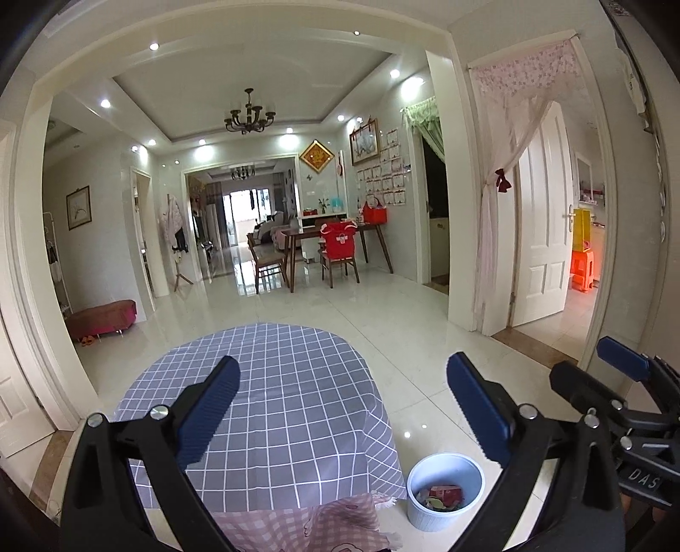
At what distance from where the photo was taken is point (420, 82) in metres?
2.139

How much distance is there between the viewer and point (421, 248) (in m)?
3.003

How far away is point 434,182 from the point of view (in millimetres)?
2779

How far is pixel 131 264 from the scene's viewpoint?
2.476 m

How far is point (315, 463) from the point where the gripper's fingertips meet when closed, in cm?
27.3

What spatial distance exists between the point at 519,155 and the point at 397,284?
221.3 cm

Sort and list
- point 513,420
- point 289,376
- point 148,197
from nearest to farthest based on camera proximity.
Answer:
point 513,420 → point 289,376 → point 148,197

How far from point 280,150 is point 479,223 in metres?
4.010

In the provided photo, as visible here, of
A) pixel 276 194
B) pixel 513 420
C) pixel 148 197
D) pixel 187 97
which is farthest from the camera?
pixel 276 194

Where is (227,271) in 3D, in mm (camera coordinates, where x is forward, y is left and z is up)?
(4778, 2233, 217)

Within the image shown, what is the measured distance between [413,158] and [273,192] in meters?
3.432

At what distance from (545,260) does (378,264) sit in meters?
2.564

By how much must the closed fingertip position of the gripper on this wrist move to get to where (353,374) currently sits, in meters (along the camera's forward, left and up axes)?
(0.370, -0.023, -0.148)

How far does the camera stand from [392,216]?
3.390 m

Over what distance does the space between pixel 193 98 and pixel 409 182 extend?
288.6 centimetres

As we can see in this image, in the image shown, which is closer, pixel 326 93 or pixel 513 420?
pixel 513 420

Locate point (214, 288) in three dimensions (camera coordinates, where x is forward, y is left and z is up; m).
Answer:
(3.831, 2.033, -0.094)

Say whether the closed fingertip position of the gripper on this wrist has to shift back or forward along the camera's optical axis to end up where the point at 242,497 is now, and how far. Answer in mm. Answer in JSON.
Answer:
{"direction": "forward", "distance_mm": 104}

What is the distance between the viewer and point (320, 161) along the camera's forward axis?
4616 mm

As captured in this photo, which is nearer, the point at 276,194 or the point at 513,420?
the point at 513,420

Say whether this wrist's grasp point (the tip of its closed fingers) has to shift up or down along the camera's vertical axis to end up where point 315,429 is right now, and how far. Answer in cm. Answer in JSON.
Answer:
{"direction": "down", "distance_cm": 19.5}

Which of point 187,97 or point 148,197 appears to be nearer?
point 187,97

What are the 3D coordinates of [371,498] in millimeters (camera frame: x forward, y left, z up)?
(352, -53, -389)

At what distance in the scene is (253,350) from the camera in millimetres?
618

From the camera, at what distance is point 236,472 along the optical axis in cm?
27.5

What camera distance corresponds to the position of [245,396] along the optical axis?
0.446 meters

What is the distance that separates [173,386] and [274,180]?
17.618 ft
